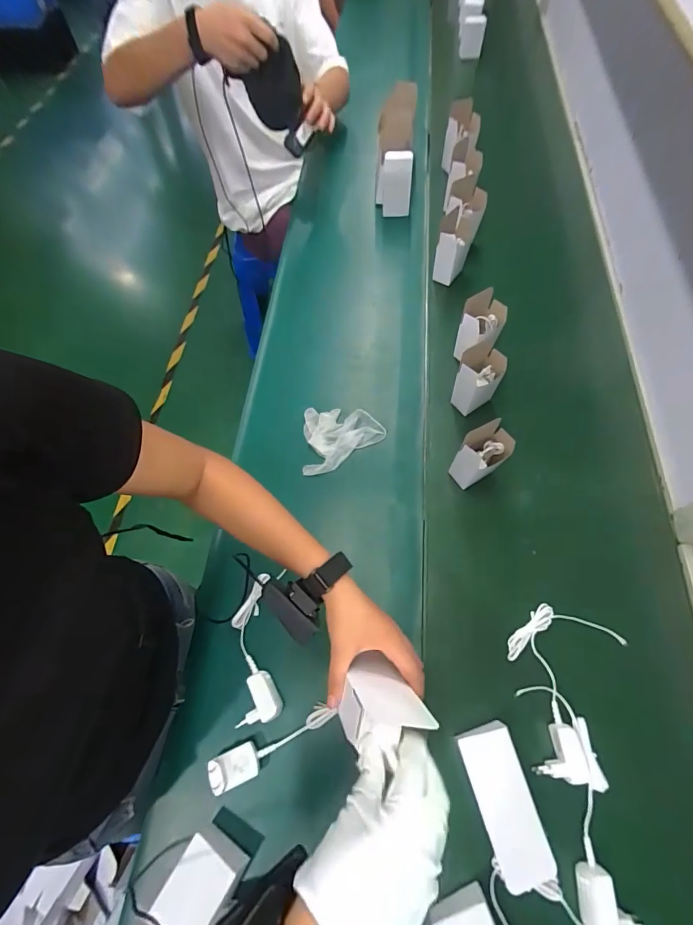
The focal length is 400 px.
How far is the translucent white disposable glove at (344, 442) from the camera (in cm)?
73.4
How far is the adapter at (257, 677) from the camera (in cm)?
58.4
